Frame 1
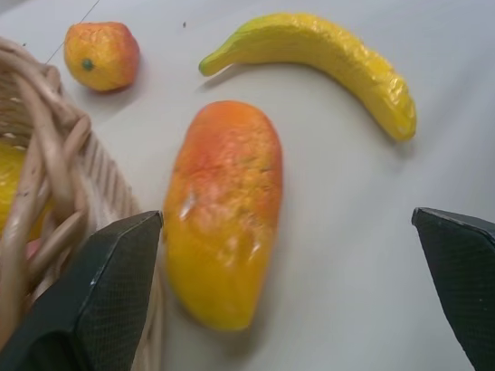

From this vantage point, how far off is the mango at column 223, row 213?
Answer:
14.3cm
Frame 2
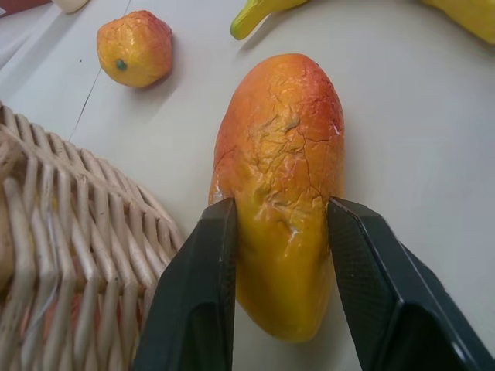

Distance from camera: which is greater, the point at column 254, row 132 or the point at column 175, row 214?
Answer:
the point at column 175, row 214
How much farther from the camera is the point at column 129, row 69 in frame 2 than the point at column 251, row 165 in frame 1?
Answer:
4.5cm
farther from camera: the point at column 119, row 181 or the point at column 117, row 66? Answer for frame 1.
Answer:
the point at column 117, row 66
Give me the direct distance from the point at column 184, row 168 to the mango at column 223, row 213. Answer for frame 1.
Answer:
3.6cm
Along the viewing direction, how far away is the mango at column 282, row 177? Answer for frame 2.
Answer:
9.2cm
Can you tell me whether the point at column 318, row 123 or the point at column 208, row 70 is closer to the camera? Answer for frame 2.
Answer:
the point at column 318, row 123
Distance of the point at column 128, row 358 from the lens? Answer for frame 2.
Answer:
8.3cm
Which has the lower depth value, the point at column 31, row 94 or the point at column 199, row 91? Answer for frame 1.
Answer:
the point at column 31, row 94
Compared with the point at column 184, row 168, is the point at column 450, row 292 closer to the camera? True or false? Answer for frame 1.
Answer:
true
